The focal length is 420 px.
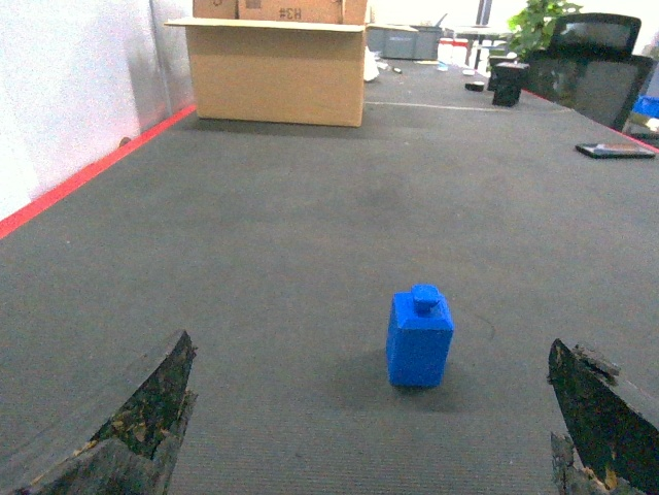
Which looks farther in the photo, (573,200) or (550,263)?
(573,200)

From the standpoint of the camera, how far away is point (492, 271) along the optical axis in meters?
0.535

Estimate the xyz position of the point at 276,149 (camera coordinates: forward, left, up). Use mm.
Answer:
(949, 144, 250)

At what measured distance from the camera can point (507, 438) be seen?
0.326 metres

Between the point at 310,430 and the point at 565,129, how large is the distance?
1261 mm

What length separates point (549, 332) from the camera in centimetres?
43.3

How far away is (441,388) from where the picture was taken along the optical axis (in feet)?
1.197

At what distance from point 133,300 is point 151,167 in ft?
1.492

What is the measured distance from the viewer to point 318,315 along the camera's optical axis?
44.6 centimetres

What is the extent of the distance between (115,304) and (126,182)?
389mm

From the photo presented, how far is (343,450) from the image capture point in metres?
0.313

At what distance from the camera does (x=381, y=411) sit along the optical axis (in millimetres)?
342

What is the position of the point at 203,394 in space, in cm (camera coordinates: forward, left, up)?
(35.1, 11.5, -11.5)

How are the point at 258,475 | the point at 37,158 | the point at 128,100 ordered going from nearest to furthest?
the point at 258,475, the point at 37,158, the point at 128,100

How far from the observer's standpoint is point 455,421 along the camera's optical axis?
1.104 feet

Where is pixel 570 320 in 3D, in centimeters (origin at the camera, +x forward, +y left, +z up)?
(45.5, -25.4, -6.8)

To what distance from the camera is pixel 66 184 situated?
0.741 m

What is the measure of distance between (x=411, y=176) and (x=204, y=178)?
15.72 inches

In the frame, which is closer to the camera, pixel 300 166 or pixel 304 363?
pixel 304 363

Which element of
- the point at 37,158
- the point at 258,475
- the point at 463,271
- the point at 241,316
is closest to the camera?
the point at 258,475

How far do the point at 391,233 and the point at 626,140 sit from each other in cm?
89.1

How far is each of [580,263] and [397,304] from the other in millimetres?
352

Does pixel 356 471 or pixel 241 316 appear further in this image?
pixel 241 316
